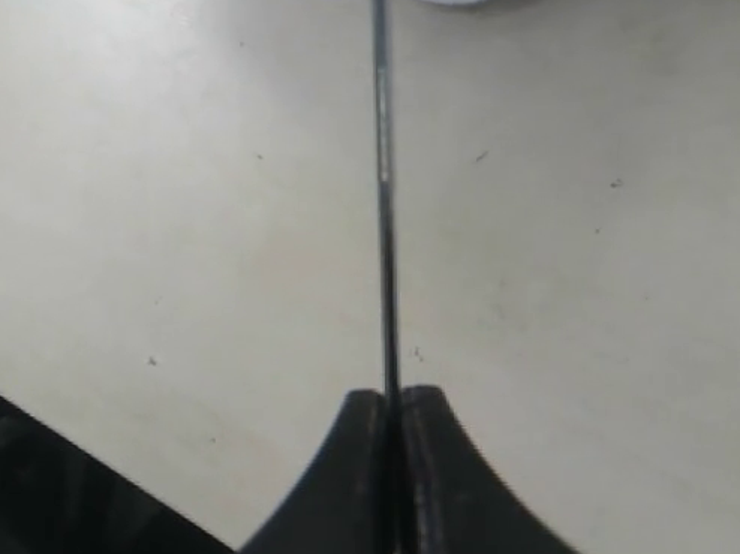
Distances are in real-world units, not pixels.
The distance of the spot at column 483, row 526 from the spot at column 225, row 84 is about 21 centimetres.
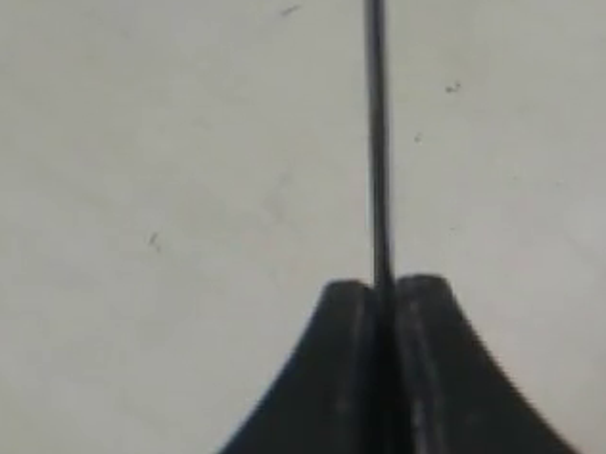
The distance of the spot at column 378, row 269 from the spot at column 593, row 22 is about 7 centimetres.
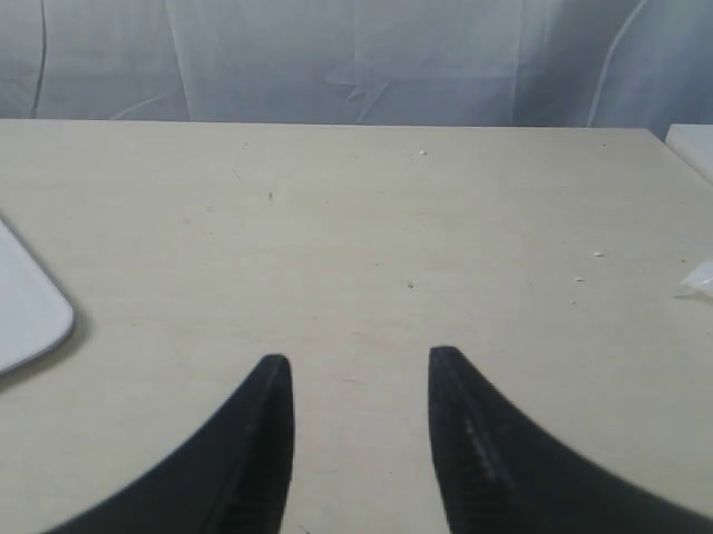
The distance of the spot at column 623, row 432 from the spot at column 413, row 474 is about 12 centimetres.
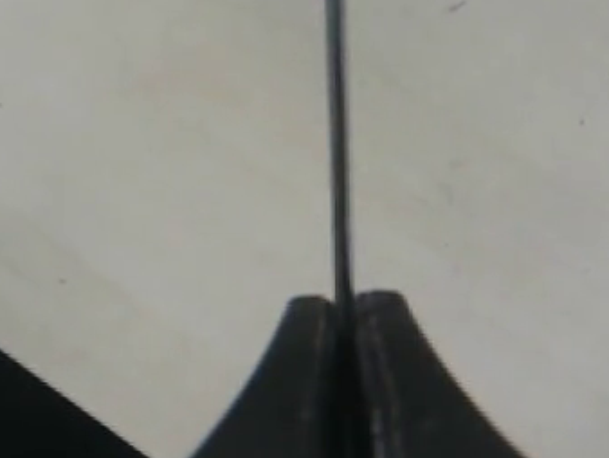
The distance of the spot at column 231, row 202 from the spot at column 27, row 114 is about 7 centimetres.
